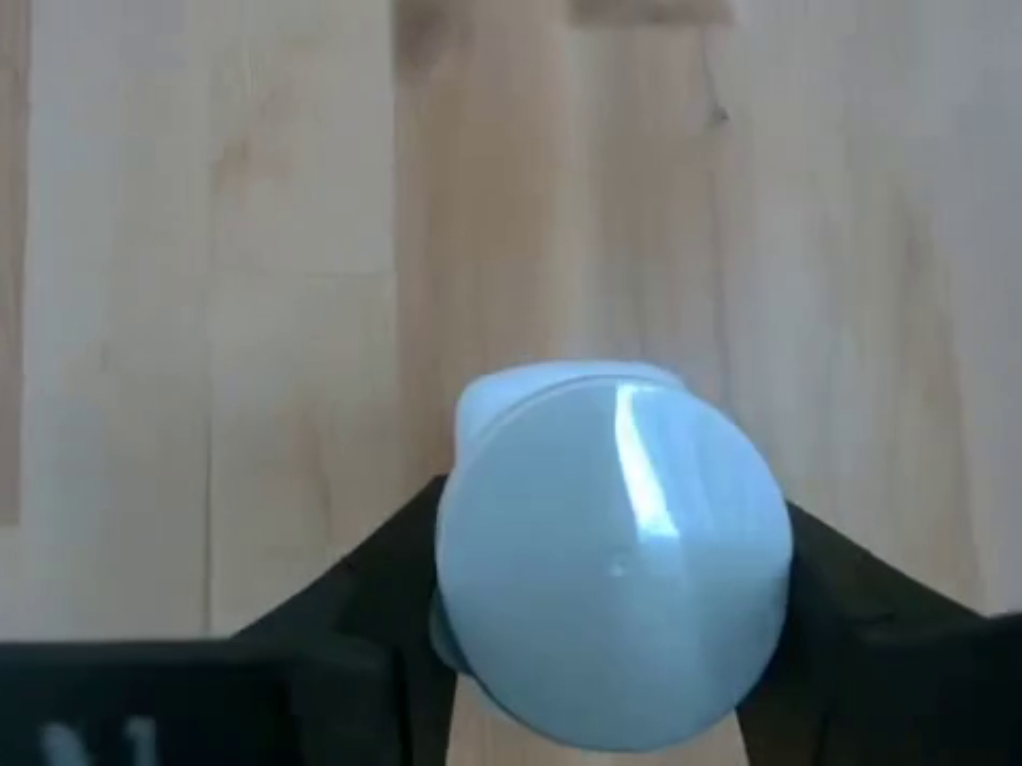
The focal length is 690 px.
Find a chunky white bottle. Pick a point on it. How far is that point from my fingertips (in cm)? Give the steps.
Where the fingertips would meet: at (568, 507), depth ≈ 10.9 cm
Chunky white bottle: at (616, 550), depth ≈ 7.7 cm
Ahead = object depth - fingertip depth = 7.7 - 10.9 = -3.2 cm
Right of the fingertips ≈ 0.2 cm
Down from the fingertips ≈ -0.1 cm
Distance = sqrt(ahead^2 + right^2 + down^2) = sqrt((-3.2)^2 + 0.2^2 + (-0.1)^2) = 3.2 cm
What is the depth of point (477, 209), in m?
0.17
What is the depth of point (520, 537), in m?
0.08
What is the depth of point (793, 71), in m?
0.17
